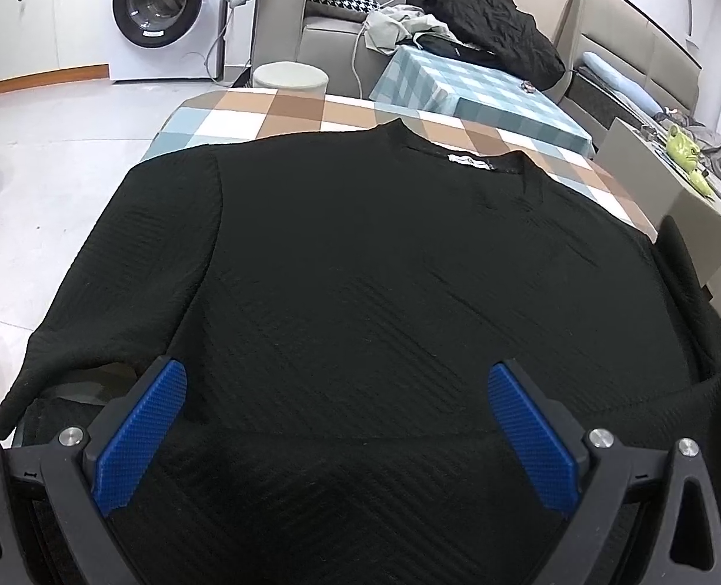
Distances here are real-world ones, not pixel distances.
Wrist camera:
**Question:** how far between the spot at pixel (478, 467) and the spot at pixel (169, 464)
Use a full sentence.
**Answer:** The distance of the spot at pixel (478, 467) from the spot at pixel (169, 464) is about 17.7cm.

**Question:** Depth of the black sweater at (376, 298) from the viewer? Use a full sentence.
**Answer:** From where the picture was taken, the black sweater at (376, 298) is about 27.5cm away.

**Question:** What distance is the checked table at (287, 113) from the camera at? Use a full sentence.
**Answer:** From where the picture was taken, the checked table at (287, 113) is about 45.4cm away.

